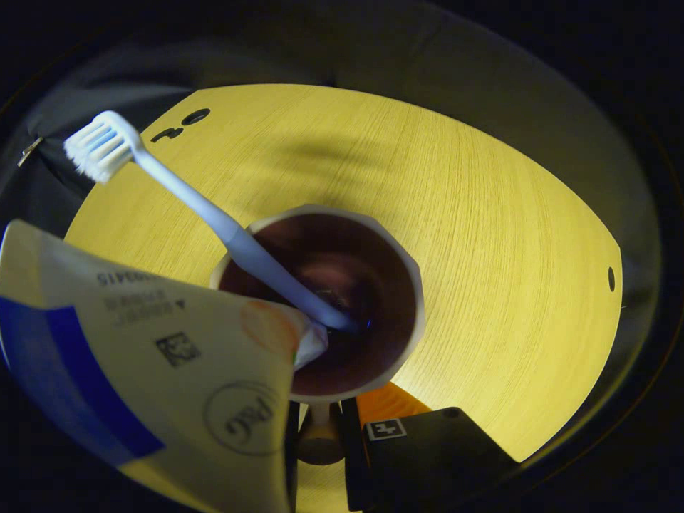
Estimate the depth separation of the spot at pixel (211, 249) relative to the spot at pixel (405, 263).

Just about 9.7 cm.

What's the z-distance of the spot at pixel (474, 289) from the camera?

About 17.8 cm.

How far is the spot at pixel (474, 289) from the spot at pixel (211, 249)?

Estimated: 23.6 cm.

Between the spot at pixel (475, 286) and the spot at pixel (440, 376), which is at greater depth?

It's the spot at pixel (475, 286).

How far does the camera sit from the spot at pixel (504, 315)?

About 17.2 cm from the camera.

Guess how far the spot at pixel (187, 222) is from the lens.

I'd estimate 18.2 cm.

